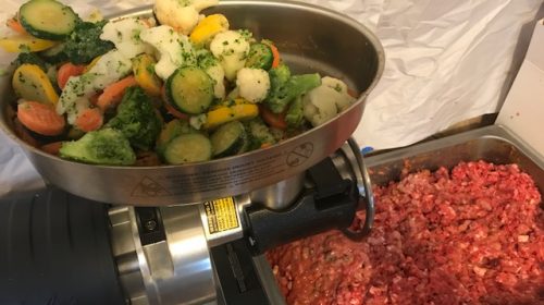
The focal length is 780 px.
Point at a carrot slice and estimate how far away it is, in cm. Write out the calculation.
Location: (40, 118)
Edges: (17, 108), (63, 127)
Size in the image = √((63 − 17)² + (127 − 108)²) = 50 px
True size ≈ 3.8 cm
Depth = focal length × true size / size in the image = 780 × 3.8 / 50 = 59.3 cm
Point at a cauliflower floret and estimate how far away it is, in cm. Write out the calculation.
Location: (91, 83)
Edges: (58, 112), (124, 56)
Size in the image = √((124 − 58)² + (112 − 56)²) = 87 px
True size ≈ 6.7 cm
Depth = focal length × true size / size in the image = 780 × 6.7 / 87 = 60.1 cm
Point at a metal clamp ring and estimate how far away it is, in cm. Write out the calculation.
Location: (367, 197)
Edges: (350, 137), (362, 238)
Size in the image = √((362 − 350)² + (238 − 137)²) = 102 px
True size ≈ 10.1 cm
Depth = focal length × true size / size in the image = 780 × 10.1 / 102 = 77.2 cm
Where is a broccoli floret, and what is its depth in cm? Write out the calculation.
Location: (100, 148)
Edges: (61, 148), (133, 150)
Size in the image = √((133 − 61)² + (150 − 148)²) = 72 px
True size ≈ 5.2 cm
Depth = focal length × true size / size in the image = 780 × 5.2 / 72 = 56.3 cm
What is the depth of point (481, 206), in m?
0.97
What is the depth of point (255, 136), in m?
0.62
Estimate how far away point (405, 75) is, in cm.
93.0
